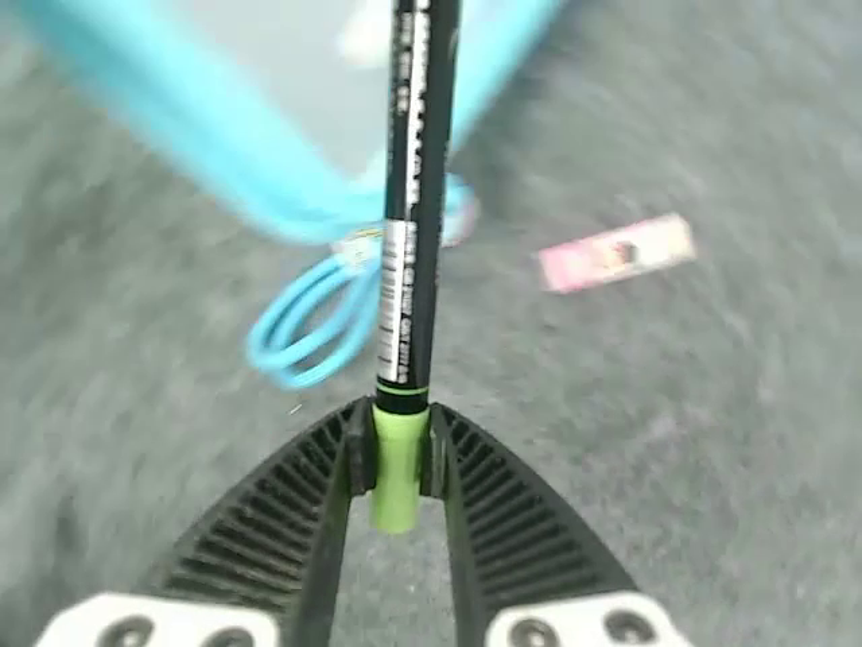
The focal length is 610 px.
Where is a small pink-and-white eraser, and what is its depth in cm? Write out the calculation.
Location: (656, 243)
Endpoints: (544, 275), (689, 234)
Apparent size = √((689 - 544)² + (275 - 234)²) = 151 px
Physical size ≈ 6.0 cm
Distance = focal length · physical size / apparent size = 610 · 6.0 / 151 = 24.2 cm
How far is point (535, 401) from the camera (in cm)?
24.7
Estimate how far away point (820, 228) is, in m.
0.263
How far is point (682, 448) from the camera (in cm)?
25.7
